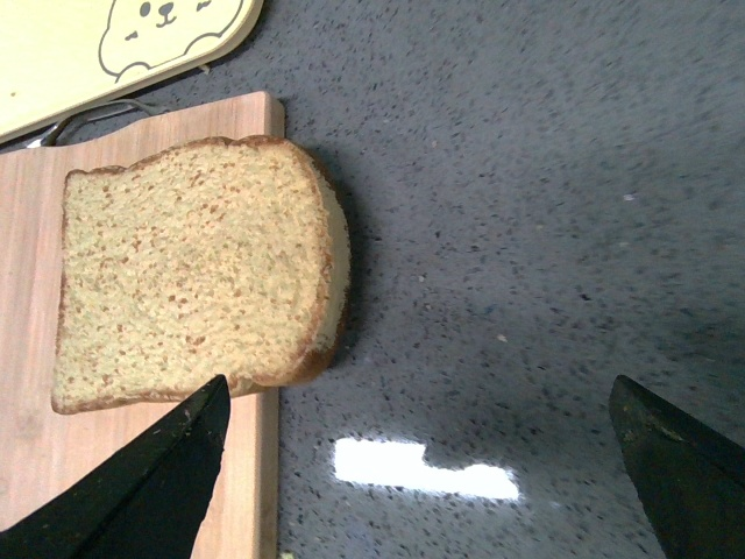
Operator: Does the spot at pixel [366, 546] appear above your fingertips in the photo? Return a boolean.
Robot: False
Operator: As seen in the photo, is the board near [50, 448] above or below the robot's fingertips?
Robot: Below
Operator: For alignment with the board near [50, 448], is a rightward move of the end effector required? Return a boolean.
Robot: False
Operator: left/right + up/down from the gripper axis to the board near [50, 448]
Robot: 6.4 inches left and 4.3 inches down
